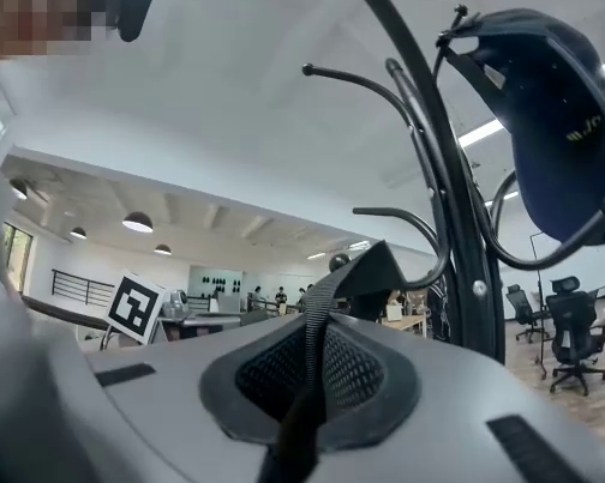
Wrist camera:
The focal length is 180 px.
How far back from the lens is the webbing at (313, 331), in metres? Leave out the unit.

0.098

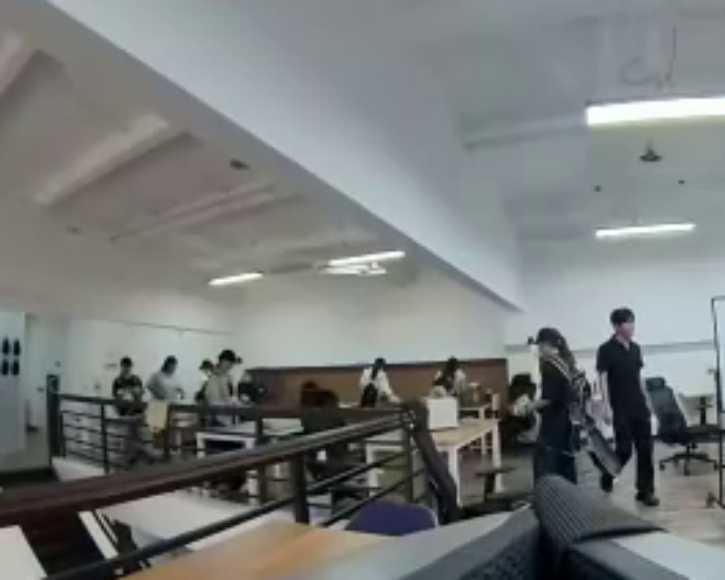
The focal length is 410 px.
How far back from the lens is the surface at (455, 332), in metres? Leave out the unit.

5.533

